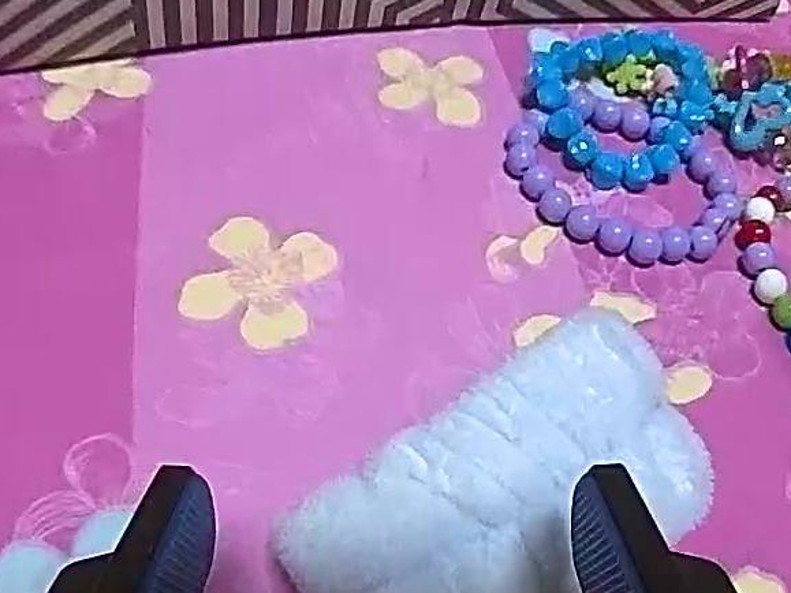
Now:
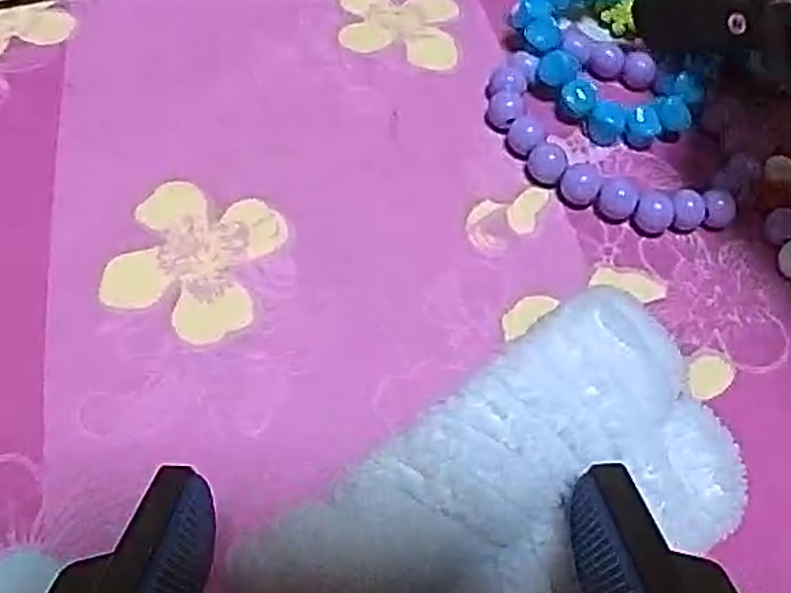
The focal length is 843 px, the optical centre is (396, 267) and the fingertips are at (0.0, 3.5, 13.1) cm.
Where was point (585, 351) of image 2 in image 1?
[585, 359]
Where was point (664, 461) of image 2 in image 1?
[651, 459]
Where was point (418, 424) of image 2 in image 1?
[435, 416]
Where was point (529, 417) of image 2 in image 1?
[530, 410]
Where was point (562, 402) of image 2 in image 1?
[562, 398]
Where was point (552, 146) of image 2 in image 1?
[559, 190]
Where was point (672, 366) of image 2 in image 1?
[655, 376]
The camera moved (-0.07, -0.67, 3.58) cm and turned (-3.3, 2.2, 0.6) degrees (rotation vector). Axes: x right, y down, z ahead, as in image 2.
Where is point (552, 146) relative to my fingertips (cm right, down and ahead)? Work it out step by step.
In image 1: (559, 190)
Lens distortion: small
Corrected for the turn = (559, 190) rotated by (3.3, -2.2, -0.6) degrees = (526, 140)
Shift in x = 526 - 552 = -26 px
Pixels from centre = 526 - 396 = 130 px
Depth = (focal length * move right - pixels from centre * move ahead) / shift = (843 * (-0.07) - 130 * 3.58) / (-26) = (-59.01 - 465.4) / (-26) = -524.41 / (-26) = 20.2 cm
Right of the camera = (x - centre x) * depth / focal length = (552 - 396) * 20.2 / 843 = 3.7 cm
Down from the camera = (y - centre y) * depth / focal length = (146 - 267) * 20.2 / 843 = -2.9 cm
From the fingertips = (right, down, depth) - fingertips = (3.7, -2.9, 20.2) - (0.0, 3.5, 13.1) = (3.7, -6.4, 7.1) cm
Between the fingers? no
